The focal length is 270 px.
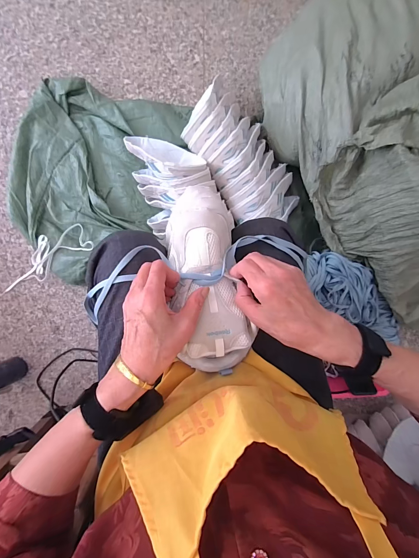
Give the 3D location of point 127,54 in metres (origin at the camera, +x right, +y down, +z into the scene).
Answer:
(-0.246, -0.674, 0.832)

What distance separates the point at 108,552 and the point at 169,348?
16.8 cm

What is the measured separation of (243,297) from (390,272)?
1.620 feet

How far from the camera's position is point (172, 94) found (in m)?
0.845

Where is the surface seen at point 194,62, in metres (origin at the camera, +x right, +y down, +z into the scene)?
(-0.048, -0.666, 0.854)

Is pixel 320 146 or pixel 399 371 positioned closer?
pixel 399 371

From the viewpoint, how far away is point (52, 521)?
25.3 centimetres

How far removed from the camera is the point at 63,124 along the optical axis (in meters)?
0.782

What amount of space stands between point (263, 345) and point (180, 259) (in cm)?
17.4

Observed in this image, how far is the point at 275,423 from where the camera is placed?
0.785 ft

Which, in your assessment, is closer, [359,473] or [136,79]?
[359,473]

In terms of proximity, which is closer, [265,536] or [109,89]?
[265,536]

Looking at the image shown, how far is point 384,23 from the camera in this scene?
0.627 m

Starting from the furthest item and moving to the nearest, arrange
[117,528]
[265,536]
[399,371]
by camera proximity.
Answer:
1. [399,371]
2. [117,528]
3. [265,536]

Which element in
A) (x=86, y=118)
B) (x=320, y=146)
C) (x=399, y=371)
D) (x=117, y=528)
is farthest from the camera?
(x=86, y=118)

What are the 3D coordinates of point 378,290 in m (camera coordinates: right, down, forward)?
(0.442, 0.031, 0.715)

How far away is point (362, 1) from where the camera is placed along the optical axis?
0.640m

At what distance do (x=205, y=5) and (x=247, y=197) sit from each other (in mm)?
660

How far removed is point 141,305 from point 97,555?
0.682ft

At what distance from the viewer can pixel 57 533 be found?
256mm

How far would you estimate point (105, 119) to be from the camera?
0.789m

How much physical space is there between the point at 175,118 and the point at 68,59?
1.167 ft

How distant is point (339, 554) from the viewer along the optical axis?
19.4cm
